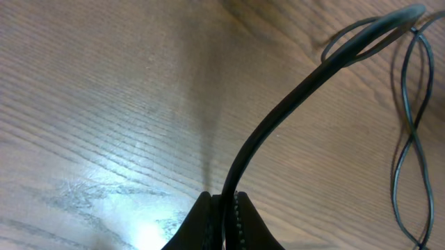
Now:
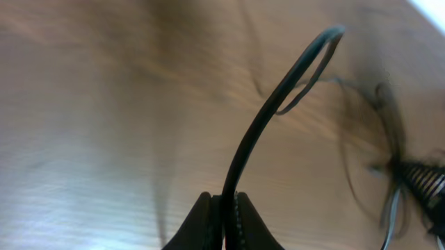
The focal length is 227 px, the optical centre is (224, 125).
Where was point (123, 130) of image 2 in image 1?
[209, 99]
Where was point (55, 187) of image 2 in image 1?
[145, 145]
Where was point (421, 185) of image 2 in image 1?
moved
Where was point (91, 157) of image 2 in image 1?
[177, 122]
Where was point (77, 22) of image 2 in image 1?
out of view
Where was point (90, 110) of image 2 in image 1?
[181, 75]
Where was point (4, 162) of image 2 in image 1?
[108, 115]
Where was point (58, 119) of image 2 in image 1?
[153, 81]
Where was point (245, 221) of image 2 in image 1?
on the gripper
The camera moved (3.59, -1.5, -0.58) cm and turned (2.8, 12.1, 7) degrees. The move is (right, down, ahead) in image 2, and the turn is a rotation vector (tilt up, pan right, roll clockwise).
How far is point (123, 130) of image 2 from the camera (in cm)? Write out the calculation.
Match in image 1: (209, 99)
Lens distortion: small
Corrected for the turn = (209, 99) rotated by (-2.8, -12.1, -7) degrees = (157, 115)
Disparity in x = 157 − 123 = 34 px
Pixels from centre = 157 − 224 = -67 px
Depth = (focal length × move right − pixels from centre × move ahead) / disparity = (227 × 3.59 − (-67) × (-0.58)) / 34 = (814.93 − 38.86) / 34 = 776.07 / 34 = 22.8 cm
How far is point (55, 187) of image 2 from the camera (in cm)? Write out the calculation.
Match in image 1: (145, 145)
Lens distortion: small
Corrected for the turn = (145, 145) rotated by (-2.8, -12.1, -7) degrees = (90, 173)
Disparity in x = 90 − 55 = 35 px
Pixels from centre = 90 − 224 = -134 px
Depth = (focal length × move right − pixels from centre × move ahead) / disparity = (227 × 3.59 − (-134) × (-0.58)) / 35 = (814.93 − 77.72) / 35 = 737.21 / 35 = 21.1 cm
